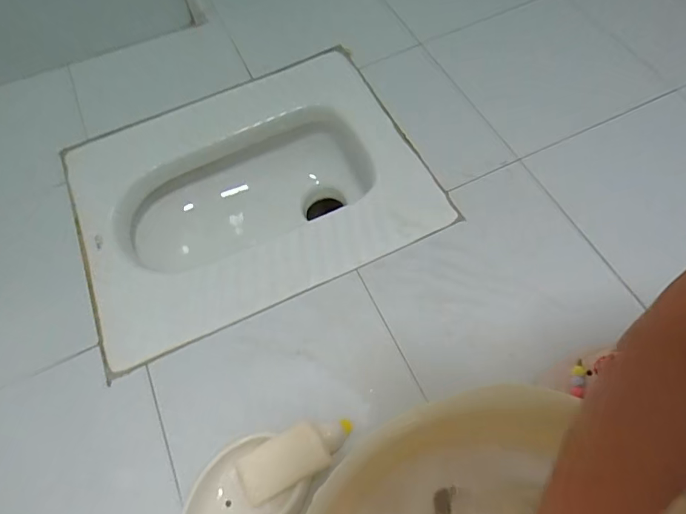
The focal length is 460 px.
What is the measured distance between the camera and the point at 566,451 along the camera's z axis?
11.64 inches

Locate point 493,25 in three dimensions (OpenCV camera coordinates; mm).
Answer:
(286, -439, 876)

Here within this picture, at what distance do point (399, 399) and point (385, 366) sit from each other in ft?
0.143

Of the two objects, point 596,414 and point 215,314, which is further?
point 215,314

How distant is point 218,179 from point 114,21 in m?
0.462

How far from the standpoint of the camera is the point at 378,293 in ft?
2.048

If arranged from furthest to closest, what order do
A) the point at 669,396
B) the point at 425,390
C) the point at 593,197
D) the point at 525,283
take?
the point at 593,197
the point at 525,283
the point at 425,390
the point at 669,396

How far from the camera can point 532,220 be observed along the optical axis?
26.72 inches

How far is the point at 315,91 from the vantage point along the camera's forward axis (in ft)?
2.869

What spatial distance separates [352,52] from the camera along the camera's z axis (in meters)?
0.863

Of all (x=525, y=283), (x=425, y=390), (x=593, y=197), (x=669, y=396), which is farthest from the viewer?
(x=593, y=197)

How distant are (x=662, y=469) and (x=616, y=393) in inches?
1.88

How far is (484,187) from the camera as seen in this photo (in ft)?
2.287

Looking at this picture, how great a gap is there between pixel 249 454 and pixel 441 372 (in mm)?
253

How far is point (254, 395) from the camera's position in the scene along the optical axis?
55.9cm

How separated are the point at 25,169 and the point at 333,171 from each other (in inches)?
22.00

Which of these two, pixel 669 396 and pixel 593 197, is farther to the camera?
pixel 593 197

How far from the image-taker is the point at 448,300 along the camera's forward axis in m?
0.626

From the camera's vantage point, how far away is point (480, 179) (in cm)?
70.2

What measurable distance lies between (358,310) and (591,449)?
1.179 feet

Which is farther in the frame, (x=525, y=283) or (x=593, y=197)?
(x=593, y=197)

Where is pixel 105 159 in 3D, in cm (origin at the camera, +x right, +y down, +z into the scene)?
(-39.4, -16.1, 76.6)

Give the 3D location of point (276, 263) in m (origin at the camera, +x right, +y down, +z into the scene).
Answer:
(-0.096, 0.009, 0.670)
